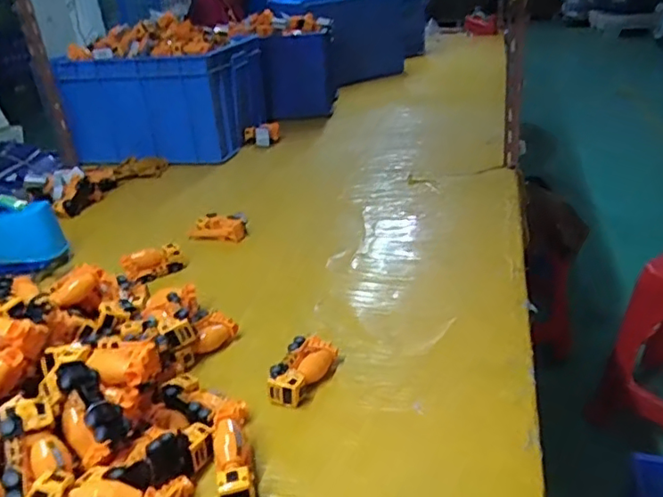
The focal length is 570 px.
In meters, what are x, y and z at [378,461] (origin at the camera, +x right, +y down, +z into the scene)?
(0.049, 0.224, 0.595)

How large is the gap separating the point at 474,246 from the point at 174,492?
2.149 ft

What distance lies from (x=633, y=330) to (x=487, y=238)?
568mm

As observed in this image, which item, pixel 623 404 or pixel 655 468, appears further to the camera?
pixel 623 404

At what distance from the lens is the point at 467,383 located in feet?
2.277

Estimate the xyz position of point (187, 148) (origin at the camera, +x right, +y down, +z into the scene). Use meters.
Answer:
(-0.411, -0.286, 1.616)

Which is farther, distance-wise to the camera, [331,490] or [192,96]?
[192,96]

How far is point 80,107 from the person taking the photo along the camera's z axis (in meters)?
1.611

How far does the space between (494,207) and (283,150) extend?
0.760m

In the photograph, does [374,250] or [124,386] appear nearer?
[124,386]

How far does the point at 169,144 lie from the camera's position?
162.3cm

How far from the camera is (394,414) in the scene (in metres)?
0.656

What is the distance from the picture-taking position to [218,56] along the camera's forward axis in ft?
5.092

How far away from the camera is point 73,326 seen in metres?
0.726

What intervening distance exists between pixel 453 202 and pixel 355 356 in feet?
1.642

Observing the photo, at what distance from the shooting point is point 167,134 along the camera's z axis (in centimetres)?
160.5

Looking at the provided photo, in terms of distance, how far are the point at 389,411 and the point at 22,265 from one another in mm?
797

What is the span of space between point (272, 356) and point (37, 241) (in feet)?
1.905

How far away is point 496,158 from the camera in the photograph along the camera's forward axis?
147.6cm

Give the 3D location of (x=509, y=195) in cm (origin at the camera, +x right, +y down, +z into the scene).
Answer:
(36.8, -11.0, 117.1)

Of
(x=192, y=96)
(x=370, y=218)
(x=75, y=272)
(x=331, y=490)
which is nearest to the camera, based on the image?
(x=331, y=490)

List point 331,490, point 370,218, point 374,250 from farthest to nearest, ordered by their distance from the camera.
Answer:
point 370,218 > point 374,250 > point 331,490

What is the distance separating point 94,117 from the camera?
1.615 meters
